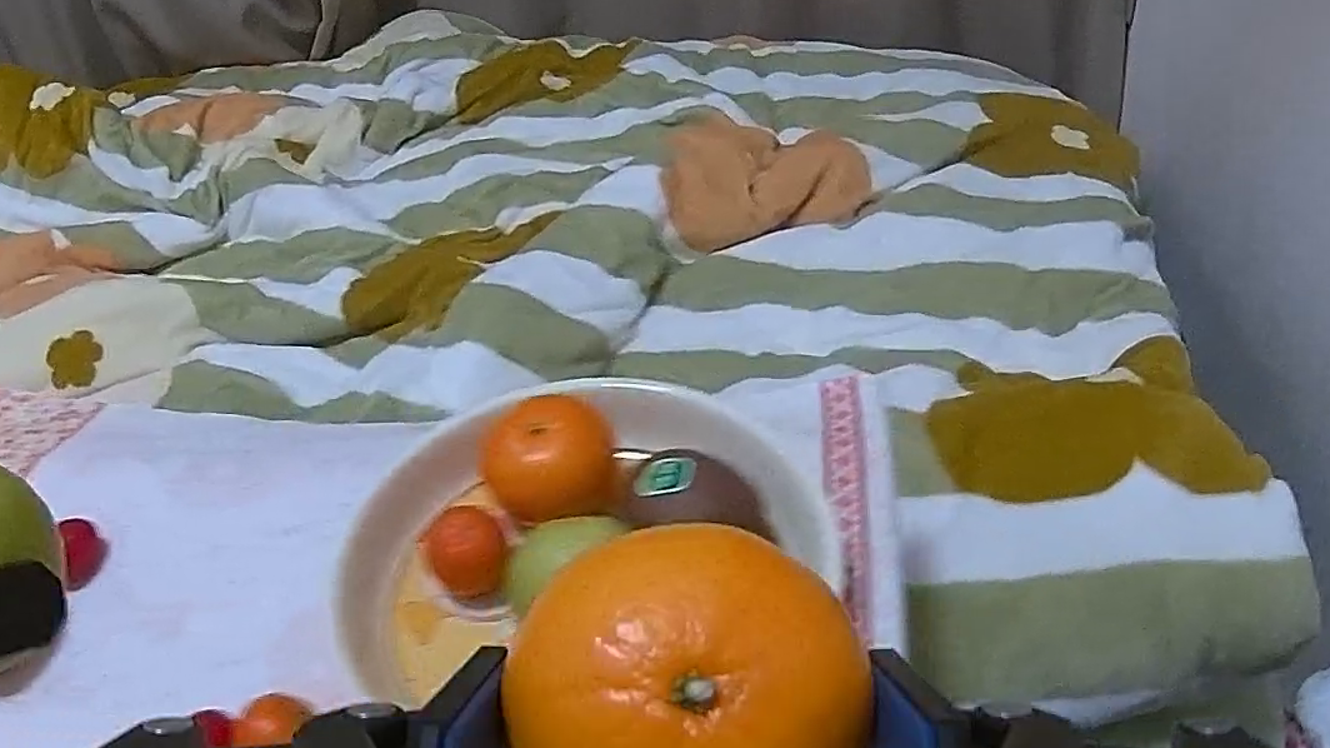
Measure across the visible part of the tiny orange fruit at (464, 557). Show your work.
Physical size ~ 3.6 cm
Endpoints: (439, 583), (503, 519)
Apparent size = sqrt((503 - 439)**2 + (583 - 519)**2) = 91 px
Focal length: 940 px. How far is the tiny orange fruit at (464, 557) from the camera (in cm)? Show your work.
Distance = focal length * physical size / apparent size = 940 * 3.6 / 91 = 37.2 cm
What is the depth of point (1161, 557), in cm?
48.2
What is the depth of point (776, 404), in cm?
46.4
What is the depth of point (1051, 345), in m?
0.740
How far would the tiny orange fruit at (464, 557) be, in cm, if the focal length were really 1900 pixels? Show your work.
Distance = focal length * physical size / apparent size = 1900 * 3.6 / 91 = 75.2 cm
